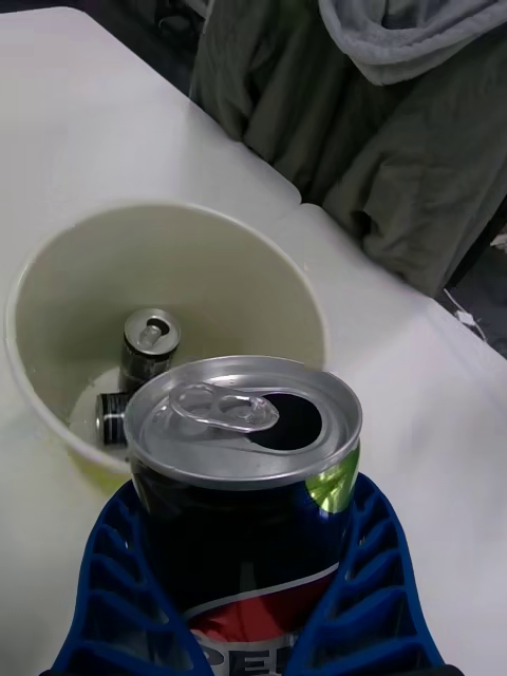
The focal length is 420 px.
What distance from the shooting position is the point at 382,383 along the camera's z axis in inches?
23.19

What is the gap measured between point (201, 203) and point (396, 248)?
315 millimetres

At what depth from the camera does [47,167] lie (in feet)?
1.919

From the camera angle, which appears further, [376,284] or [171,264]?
[376,284]

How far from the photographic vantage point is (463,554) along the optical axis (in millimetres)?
497

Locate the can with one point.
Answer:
(248,475)

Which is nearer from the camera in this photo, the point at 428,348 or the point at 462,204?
the point at 462,204

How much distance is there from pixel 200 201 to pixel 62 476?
44.2cm

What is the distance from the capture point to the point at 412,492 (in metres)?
0.517

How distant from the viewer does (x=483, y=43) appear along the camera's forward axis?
1.438 ft

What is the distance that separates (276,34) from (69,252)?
545 mm

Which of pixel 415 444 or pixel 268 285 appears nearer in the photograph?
pixel 268 285

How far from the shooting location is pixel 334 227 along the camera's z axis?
72.9 cm

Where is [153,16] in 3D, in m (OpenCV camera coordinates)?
(-0.565, -1.858, 2.356)

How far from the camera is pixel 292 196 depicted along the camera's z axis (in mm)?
733

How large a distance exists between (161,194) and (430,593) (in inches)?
24.82

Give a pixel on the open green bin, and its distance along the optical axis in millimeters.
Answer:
(217, 290), 371 millimeters

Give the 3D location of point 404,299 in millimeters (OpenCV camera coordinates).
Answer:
(255, -68, 695)

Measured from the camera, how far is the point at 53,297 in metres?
0.283
